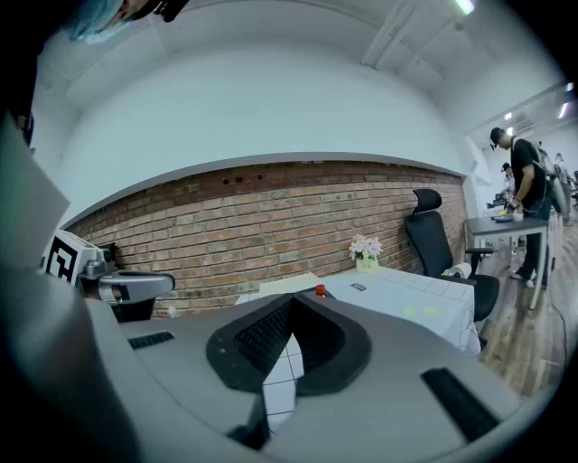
The surface at (306,235) or the surface at (331,305), farther from camera? Reply in plain English. -> It's the surface at (306,235).
Quick one: depth of the surface at (201,238), in inches? Reply in plain English. -> The surface at (201,238) sits about 26.3 inches away.
Give the depth of the surface at (237,281) relative to the camera. (in inches) Reply in plain English. -> Close to 26.9 inches.
what is distance of the surface at (368,149) to the camera
(in inches) Reply in plain English. -> Looks like 28.1 inches.
